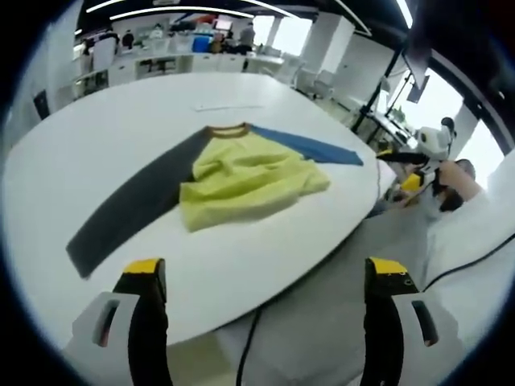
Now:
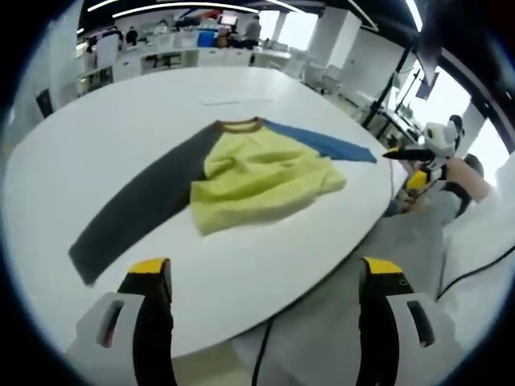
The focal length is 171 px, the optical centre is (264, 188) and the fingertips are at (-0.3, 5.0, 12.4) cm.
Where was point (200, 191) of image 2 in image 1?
[188, 191]
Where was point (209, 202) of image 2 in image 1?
[197, 201]
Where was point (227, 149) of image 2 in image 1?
[215, 153]
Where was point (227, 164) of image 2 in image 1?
[214, 167]
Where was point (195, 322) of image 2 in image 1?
[184, 313]
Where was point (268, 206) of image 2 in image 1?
[252, 205]
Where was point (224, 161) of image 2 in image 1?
[212, 164]
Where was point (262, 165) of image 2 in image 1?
[248, 167]
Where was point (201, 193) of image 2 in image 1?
[189, 193]
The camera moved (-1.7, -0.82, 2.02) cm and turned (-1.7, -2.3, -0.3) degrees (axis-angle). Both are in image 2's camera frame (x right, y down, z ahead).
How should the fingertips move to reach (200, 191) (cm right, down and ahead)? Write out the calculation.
Same point in image 1: (188, 191)
Lens distortion: small
Without the rotation = (188, 191) rotated by (1.7, 2.3, 0.3) degrees = (196, 186)
Disparity in y = 186 − 191 = -5 px, too small to triangulate
Depth by eye ≈ 26.2 cm
Right of the camera ≈ -10.4 cm
Down from the camera ≈ 0.4 cm
Offset = (right, down, depth) − fingertips = (-10.4, 0.4, 26.2) − (-0.3, 5.0, 12.4) = (-10.1, -4.6, 13.8) cm
Between the fingers? no
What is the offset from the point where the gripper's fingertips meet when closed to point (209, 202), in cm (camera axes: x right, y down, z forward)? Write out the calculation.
Same point in image 1: (197, 201)
Lens distortion: small
Without the rotation = (197, 201) rotated by (1.7, 2.3, 0.3) degrees = (205, 195)
Disparity in y = 195 − 202 = -7 px, too small to triangulate
Depth by eye ≈ 26.7 cm
Right of the camera ≈ -8.9 cm
Down from the camera ≈ 2.2 cm
Offset = (right, down, depth) − fingertips = (-8.9, 2.2, 26.7) − (-0.3, 5.0, 12.4) = (-8.6, -2.8, 14.3) cm
Between the fingers? no
